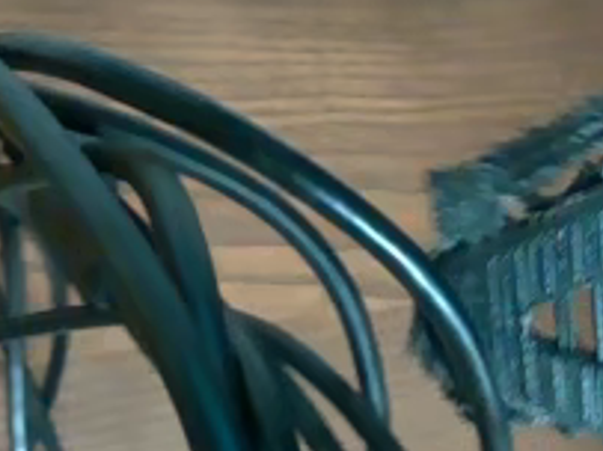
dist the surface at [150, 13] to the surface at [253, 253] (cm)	9.9
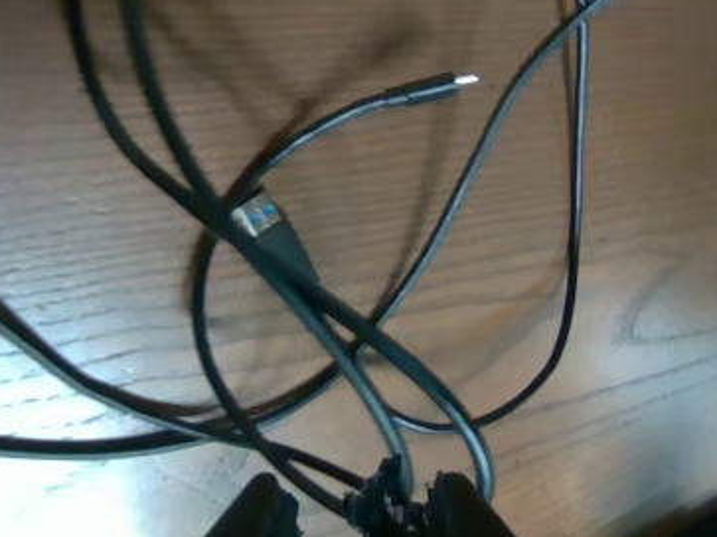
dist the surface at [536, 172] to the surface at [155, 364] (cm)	18.4
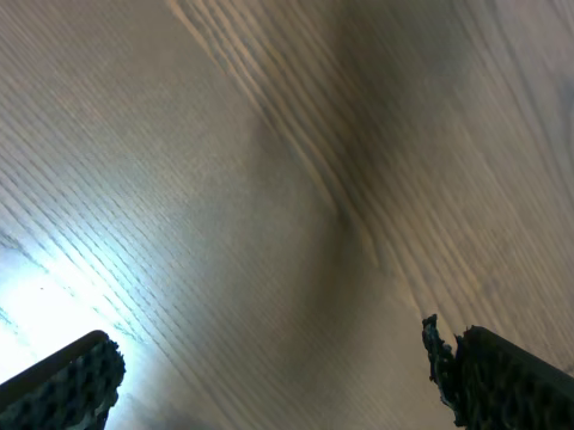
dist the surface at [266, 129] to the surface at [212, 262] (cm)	11.1
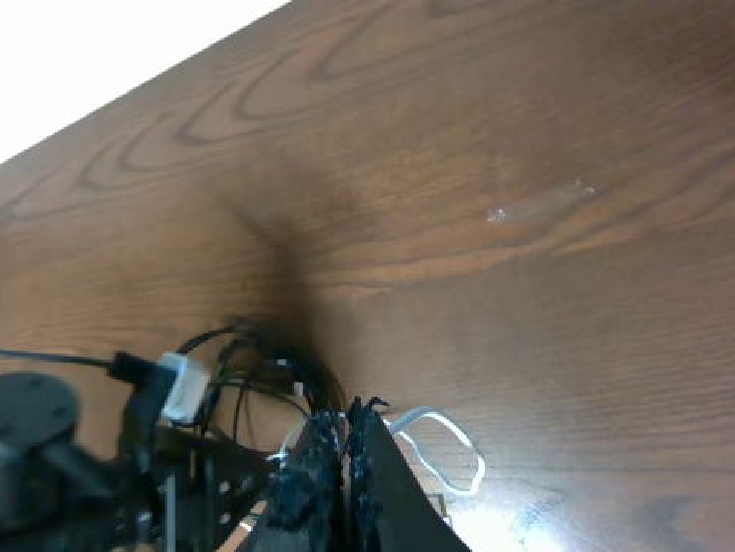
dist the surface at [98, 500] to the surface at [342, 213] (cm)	31.6
